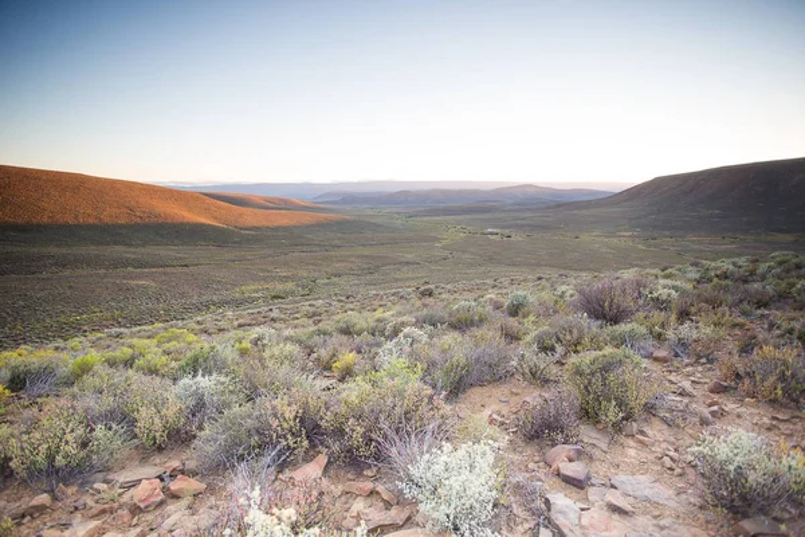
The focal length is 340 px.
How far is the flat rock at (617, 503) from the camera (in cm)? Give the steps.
Endpoints: (608, 490), (631, 515)
True span: about 24.7 cm
Span in pixels = sqrt((631 - 608)^2 + (515 - 490)^2) = 34 px
Depth = focal length * true span / span in pixels = 340 * 24.7 / 34 = 247.0 cm
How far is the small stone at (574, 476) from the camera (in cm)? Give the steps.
Endpoints: (557, 474), (590, 474)
True span: about 25.8 cm
Span in pixels = 590 - 557 = 33 px
Depth = focal length * true span / span in pixels = 340 * 25.8 / 33 = 265.8 cm
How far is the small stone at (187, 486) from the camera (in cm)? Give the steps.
Endpoints: (169, 482), (202, 493)
True span: about 28.3 cm
Span in pixels = sqrt((202 - 169)^2 + (493 - 482)^2) = 35 px
Depth = focal length * true span / span in pixels = 340 * 28.3 / 35 = 274.9 cm
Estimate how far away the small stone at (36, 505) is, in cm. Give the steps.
Endpoints: (24, 512), (52, 499)
True span: about 24.0 cm
Span in pixels = sqrt((52 - 24)^2 + (512 - 499)^2) = 31 px
Depth = focal length * true span / span in pixels = 340 * 24.0 / 31 = 263.2 cm
